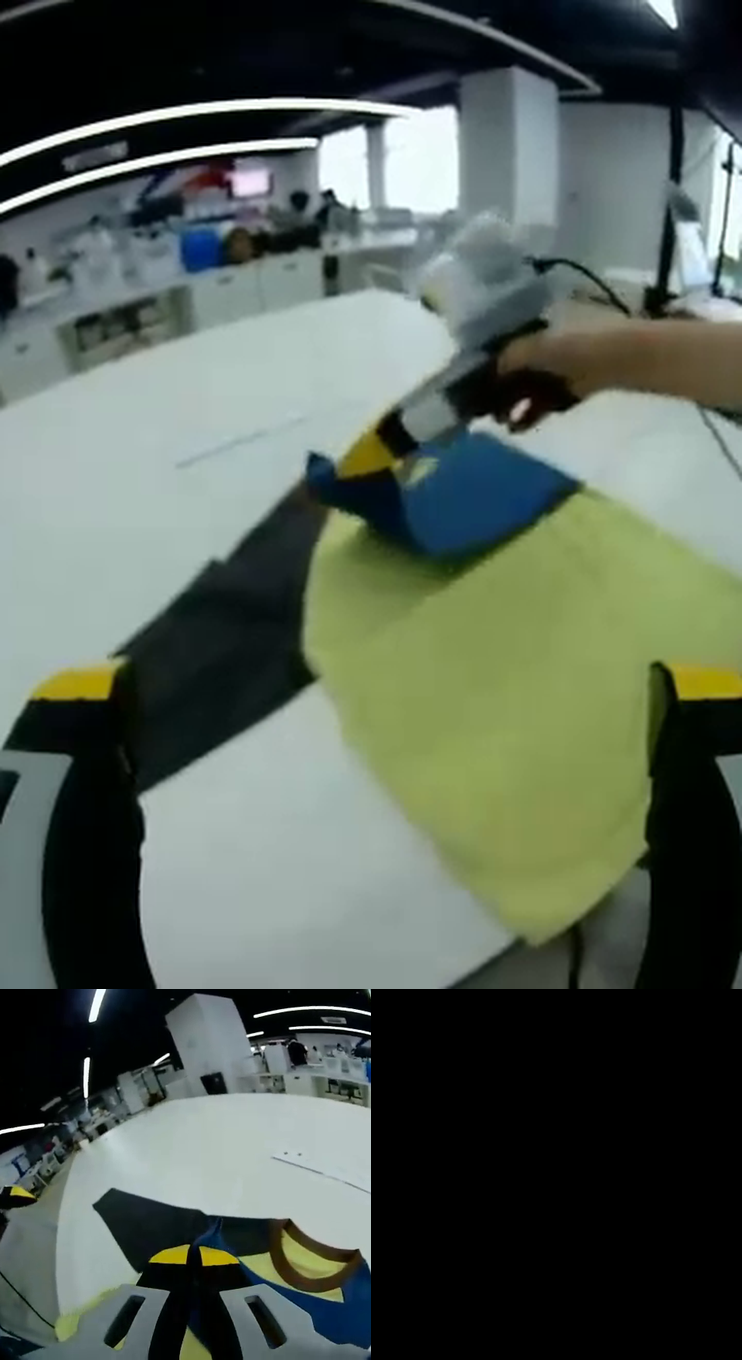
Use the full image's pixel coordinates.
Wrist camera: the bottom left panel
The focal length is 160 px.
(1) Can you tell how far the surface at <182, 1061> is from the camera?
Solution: 2719 mm
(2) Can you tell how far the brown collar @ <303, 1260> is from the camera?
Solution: 141 mm
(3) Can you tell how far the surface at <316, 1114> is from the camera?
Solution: 413 mm
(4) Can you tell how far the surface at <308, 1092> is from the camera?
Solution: 1412 mm
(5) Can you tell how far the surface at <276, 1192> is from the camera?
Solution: 251 mm
